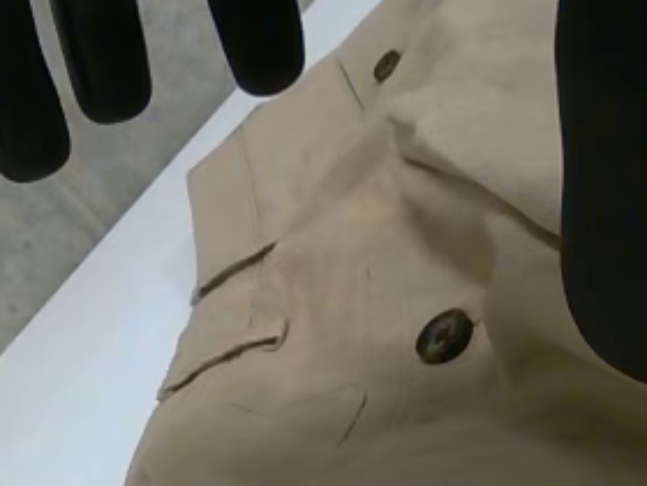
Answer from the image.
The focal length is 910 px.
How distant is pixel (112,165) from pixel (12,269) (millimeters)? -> 109 millimeters or so.
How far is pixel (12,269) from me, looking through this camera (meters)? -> About 0.631 meters.
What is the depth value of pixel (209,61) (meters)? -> It's 0.720 meters away.
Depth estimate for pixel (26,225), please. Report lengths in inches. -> Approximately 25.1 inches.
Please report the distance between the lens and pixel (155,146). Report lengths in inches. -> Around 27.3 inches.
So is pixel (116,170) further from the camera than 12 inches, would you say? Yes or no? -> Yes
